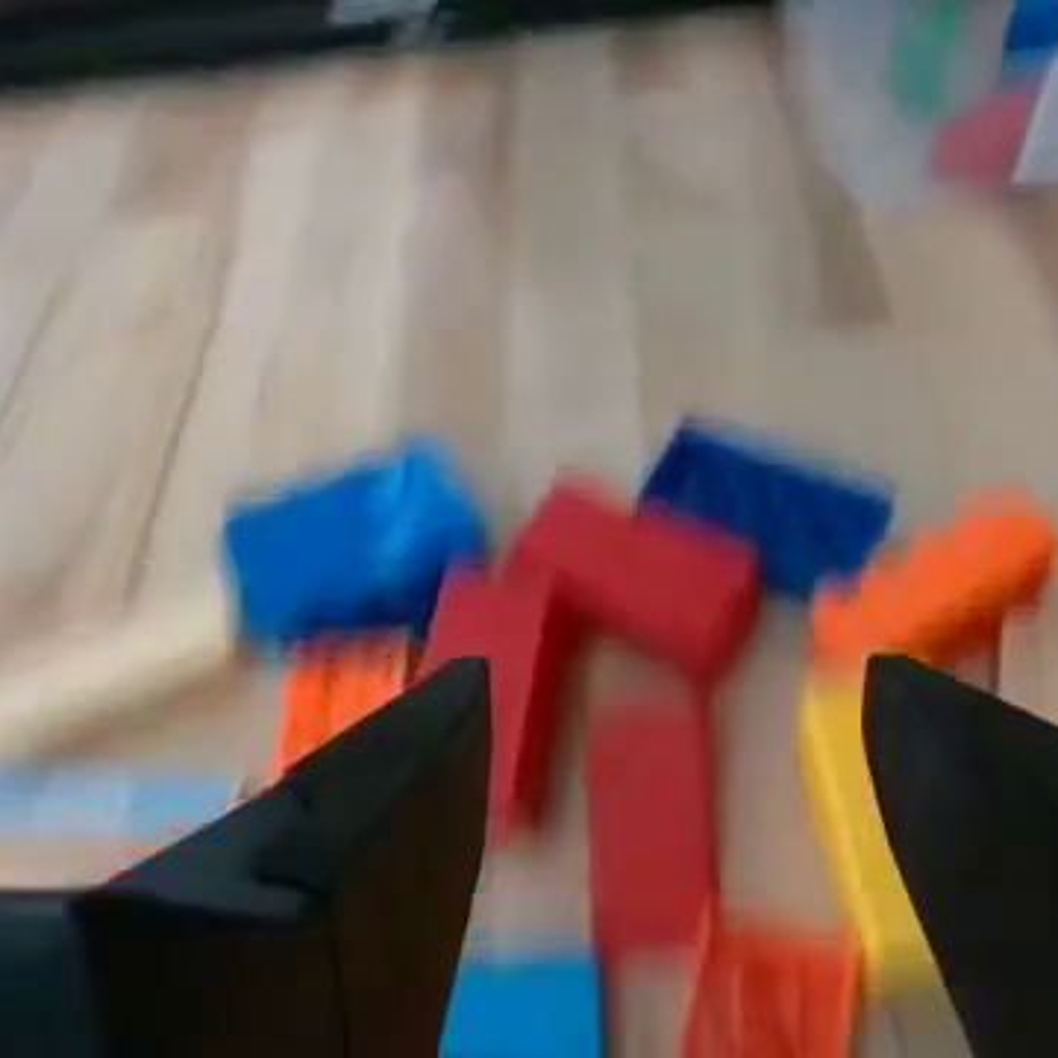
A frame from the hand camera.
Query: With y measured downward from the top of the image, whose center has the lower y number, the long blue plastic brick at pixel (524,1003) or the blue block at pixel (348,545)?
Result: the blue block
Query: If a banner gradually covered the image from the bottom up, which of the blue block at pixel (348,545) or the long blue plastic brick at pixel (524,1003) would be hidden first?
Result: the long blue plastic brick
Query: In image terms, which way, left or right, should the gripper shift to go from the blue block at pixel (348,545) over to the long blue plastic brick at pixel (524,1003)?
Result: right
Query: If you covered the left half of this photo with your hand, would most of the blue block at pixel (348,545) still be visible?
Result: no
